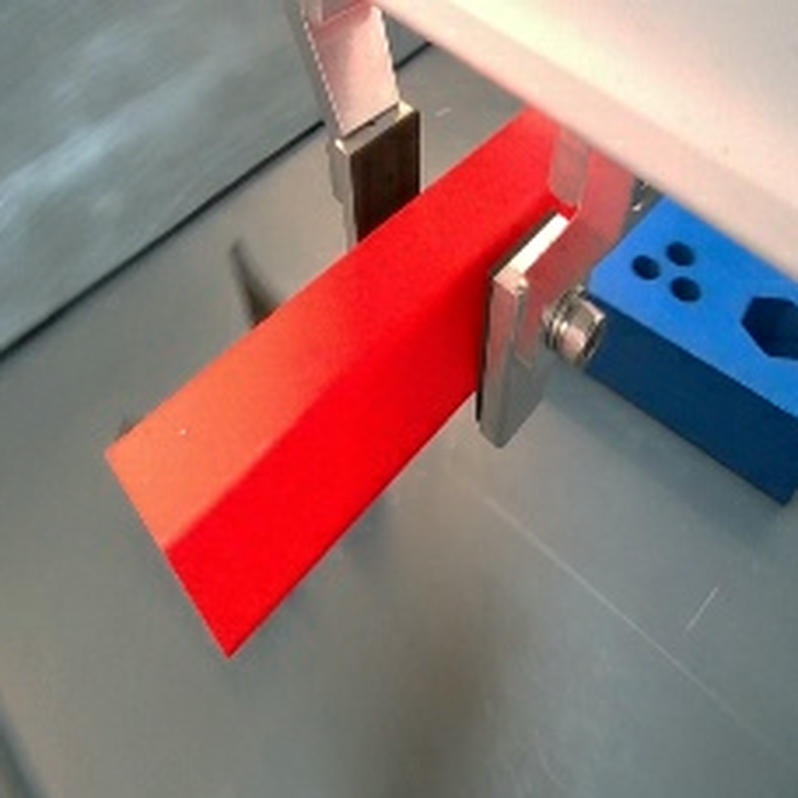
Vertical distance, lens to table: 27.9 cm
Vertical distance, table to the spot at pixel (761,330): 2.8 cm
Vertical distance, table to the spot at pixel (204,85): 5.1 cm
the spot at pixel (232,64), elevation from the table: 5.2 cm
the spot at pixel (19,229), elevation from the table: 4.2 cm
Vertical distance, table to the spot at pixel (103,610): 0.0 cm
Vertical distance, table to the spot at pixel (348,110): 20.9 cm
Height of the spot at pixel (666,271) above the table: 4.9 cm
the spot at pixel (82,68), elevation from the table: 8.4 cm
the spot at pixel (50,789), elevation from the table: 0.0 cm
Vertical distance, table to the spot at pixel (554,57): 24.4 cm
